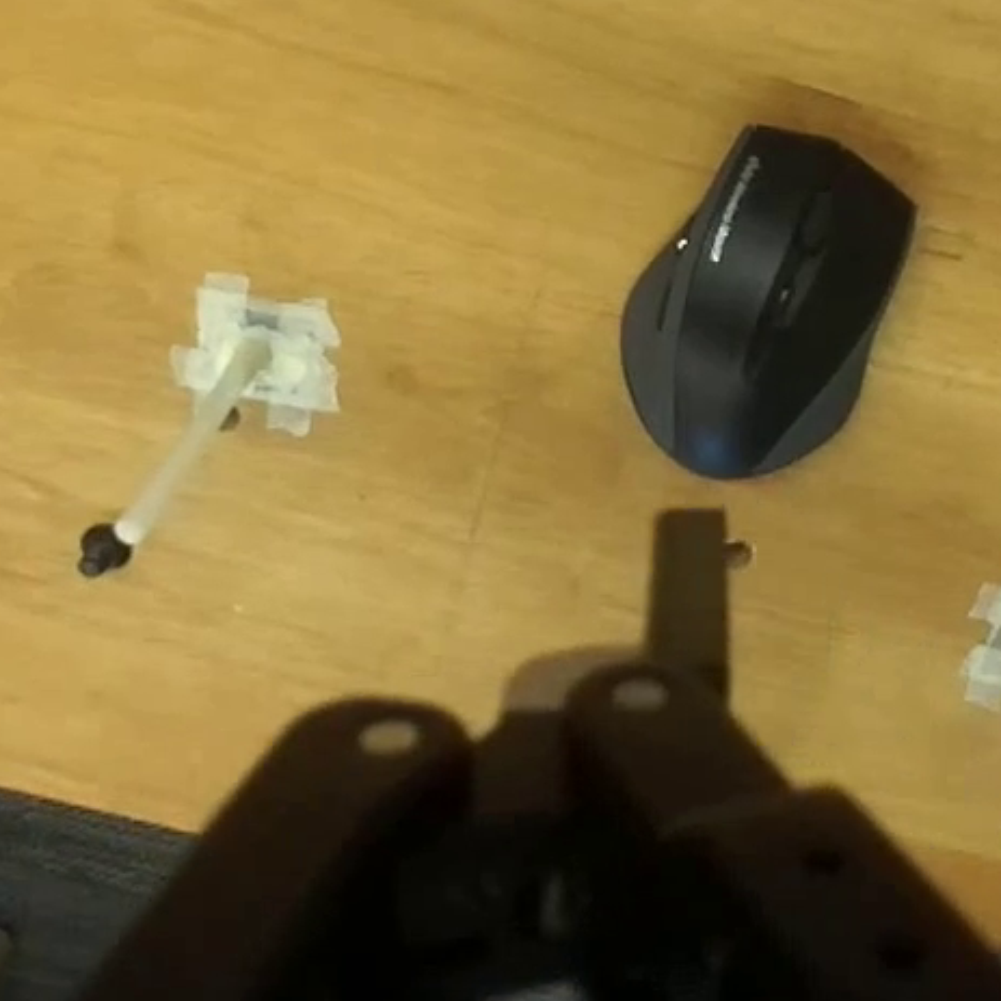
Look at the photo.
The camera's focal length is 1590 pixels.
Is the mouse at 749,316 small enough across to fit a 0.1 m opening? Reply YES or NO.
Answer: YES
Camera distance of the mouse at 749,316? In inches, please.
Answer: about 16.5 in
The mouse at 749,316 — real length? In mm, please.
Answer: about 97 mm
